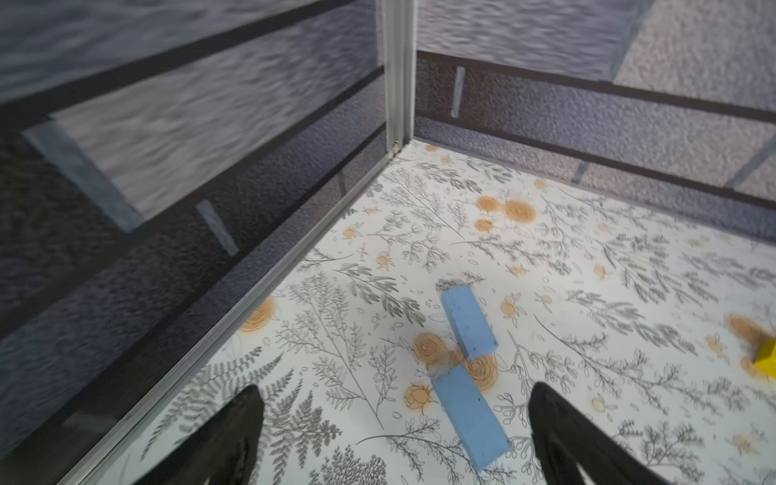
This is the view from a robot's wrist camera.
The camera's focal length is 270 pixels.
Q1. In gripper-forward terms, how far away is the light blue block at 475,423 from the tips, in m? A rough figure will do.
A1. about 0.06 m

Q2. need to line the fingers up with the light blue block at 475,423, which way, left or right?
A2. right

